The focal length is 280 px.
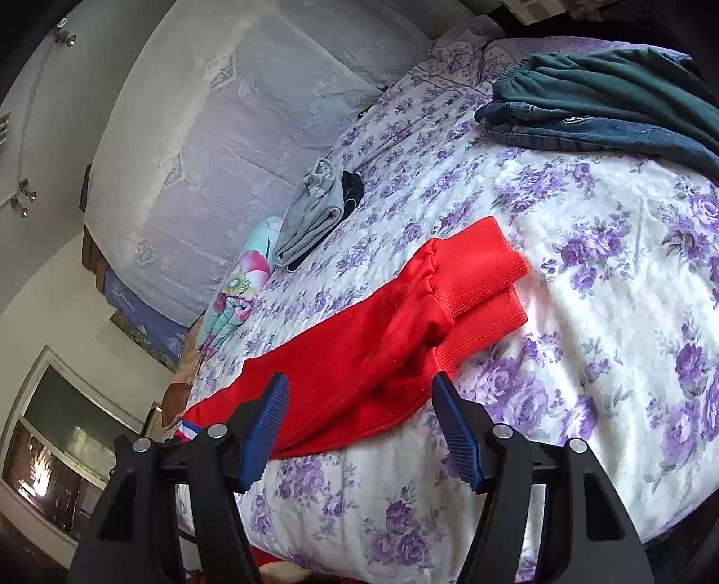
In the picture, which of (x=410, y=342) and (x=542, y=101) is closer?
(x=410, y=342)

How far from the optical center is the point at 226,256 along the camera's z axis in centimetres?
108.7

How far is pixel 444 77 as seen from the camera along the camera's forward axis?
51.5 centimetres

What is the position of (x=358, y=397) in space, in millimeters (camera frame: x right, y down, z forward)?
(-2, 60, 176)

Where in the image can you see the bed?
(606,269)

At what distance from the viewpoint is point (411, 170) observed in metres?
0.434

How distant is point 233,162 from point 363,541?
3.524ft

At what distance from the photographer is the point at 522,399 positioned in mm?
103

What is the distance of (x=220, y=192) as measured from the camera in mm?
899

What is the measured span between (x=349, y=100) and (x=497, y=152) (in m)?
0.616

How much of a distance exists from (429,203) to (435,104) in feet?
1.475

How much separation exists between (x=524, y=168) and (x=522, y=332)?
177 mm

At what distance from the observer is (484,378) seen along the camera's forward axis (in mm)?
129

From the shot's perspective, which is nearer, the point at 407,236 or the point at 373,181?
the point at 407,236

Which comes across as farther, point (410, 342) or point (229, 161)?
point (229, 161)

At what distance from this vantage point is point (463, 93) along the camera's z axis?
482mm

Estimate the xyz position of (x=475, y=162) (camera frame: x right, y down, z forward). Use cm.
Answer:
(13.3, -16.7, 27.2)

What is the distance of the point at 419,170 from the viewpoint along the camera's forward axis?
0.404 metres
